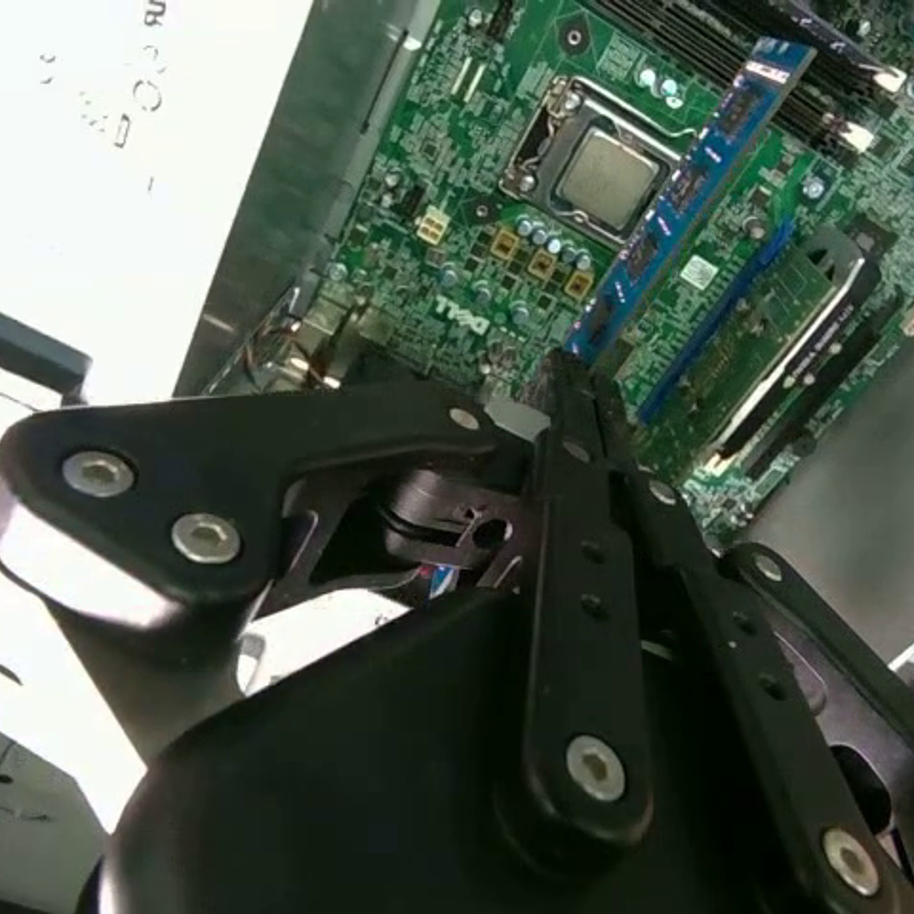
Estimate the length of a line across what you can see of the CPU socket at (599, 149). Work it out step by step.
Real size ≈ 5.1 cm
Edge pixels: (562, 220), (625, 103)
Size in pixels = √((625 - 562)² + (220 - 103)²) = 133 px
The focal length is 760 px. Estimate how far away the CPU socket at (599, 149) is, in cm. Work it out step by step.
Distance from the camera = focal length · real size / size in pixels = 760 · 5.1 / 133 = 29.1 cm
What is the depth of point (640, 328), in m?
0.345
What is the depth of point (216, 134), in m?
0.174
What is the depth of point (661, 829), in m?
0.071
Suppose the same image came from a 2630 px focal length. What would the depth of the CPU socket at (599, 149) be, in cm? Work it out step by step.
Distance from the camera = focal length · real size / size in pixels = 2630 · 5.1 / 133 = 100.8 cm
